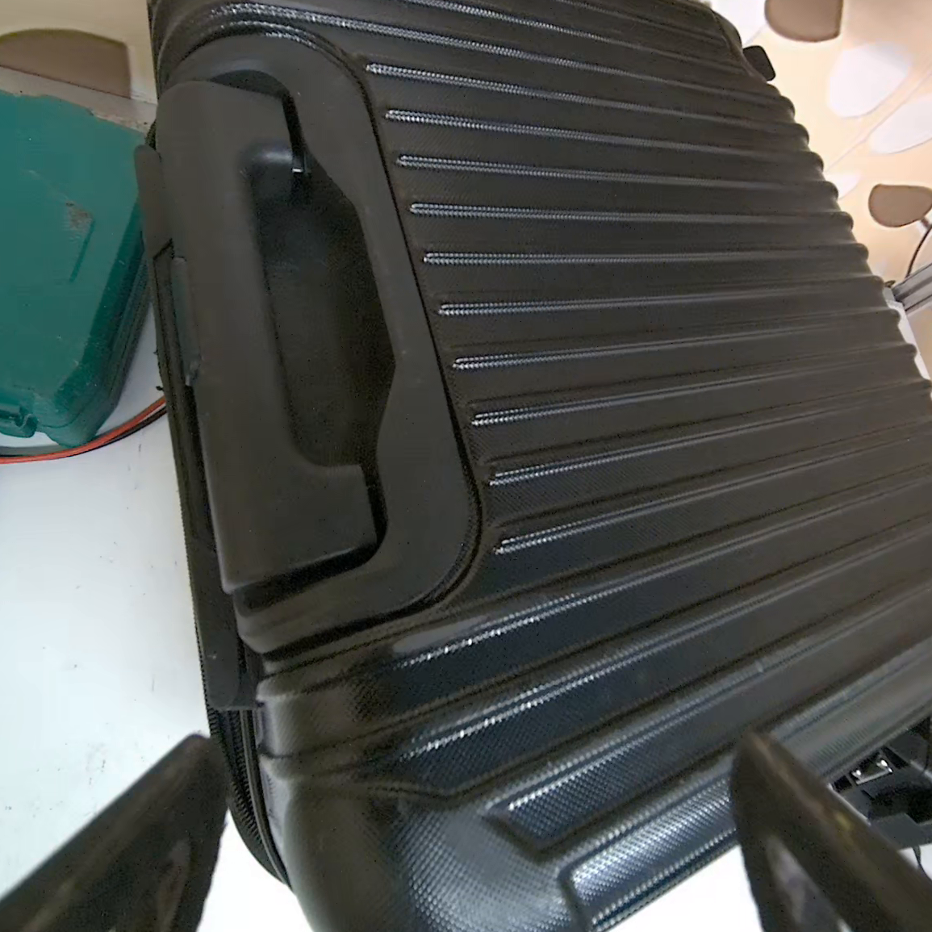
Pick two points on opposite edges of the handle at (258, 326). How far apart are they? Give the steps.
Actual size ~ 15.9 cm
Edges: (215, 84), (302, 570)
Size in the image = sqrt((302 - 215)**2 + (570 - 84)**2) = 494 px
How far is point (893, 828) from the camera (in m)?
0.342
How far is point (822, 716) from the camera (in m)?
0.188
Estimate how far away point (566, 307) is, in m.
0.204
